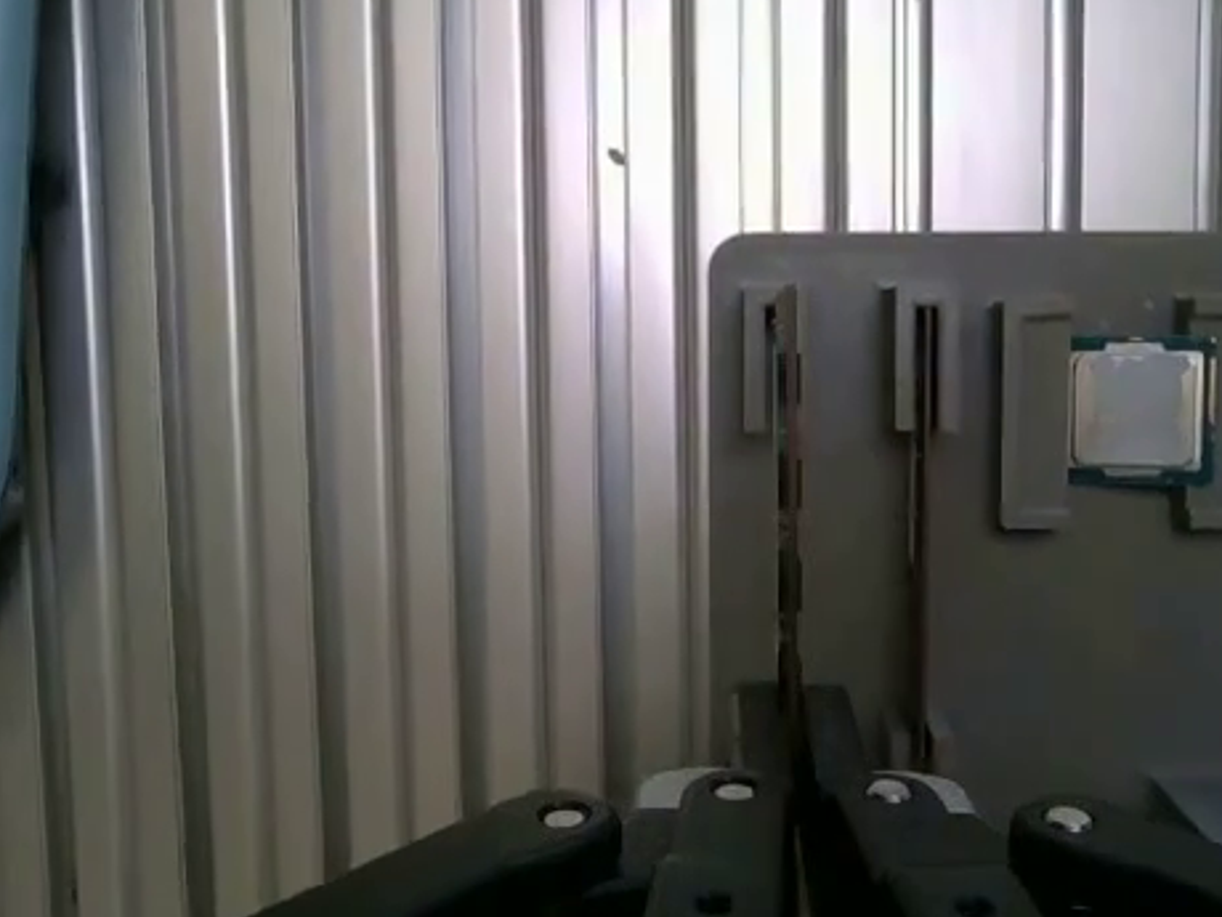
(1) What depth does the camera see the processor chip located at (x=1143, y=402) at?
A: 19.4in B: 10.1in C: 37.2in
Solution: B
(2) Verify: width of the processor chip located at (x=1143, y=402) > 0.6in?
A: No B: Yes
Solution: B
